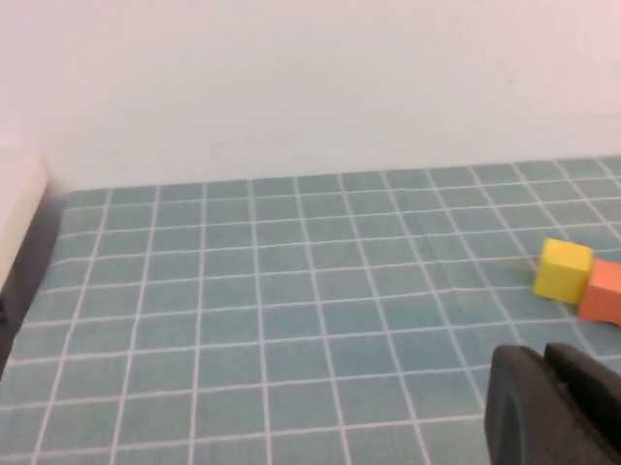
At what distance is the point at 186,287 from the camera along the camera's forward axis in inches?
19.37

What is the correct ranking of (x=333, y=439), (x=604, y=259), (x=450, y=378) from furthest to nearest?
(x=604, y=259)
(x=450, y=378)
(x=333, y=439)

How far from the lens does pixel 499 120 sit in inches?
25.59

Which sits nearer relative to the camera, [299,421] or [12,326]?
[299,421]

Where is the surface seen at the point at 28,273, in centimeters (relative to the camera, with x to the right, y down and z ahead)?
(-29.0, 3.4, 60.8)

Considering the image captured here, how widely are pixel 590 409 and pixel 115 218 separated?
0.542 meters

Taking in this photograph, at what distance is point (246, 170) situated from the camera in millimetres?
645

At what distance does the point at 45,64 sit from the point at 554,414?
578 millimetres

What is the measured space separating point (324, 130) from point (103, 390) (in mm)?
353

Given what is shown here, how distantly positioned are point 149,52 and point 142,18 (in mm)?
31

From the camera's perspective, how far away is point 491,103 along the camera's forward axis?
0.637 meters

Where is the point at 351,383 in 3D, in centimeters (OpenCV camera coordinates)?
(2.7, 9.8, 40.6)

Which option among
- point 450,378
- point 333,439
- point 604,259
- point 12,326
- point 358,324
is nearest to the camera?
point 333,439

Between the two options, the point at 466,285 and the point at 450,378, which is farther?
the point at 466,285

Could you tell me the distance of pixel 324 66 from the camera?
1.937 feet

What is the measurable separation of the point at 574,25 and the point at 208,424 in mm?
521

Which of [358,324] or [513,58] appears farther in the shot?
[513,58]

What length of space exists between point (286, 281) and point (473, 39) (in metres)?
0.314

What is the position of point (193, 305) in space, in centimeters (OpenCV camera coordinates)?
(-9.5, 5.2, 47.4)

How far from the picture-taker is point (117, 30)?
54.4cm

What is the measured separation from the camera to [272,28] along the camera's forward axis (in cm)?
56.1

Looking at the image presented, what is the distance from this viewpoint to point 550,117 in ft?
2.152

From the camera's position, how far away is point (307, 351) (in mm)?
431
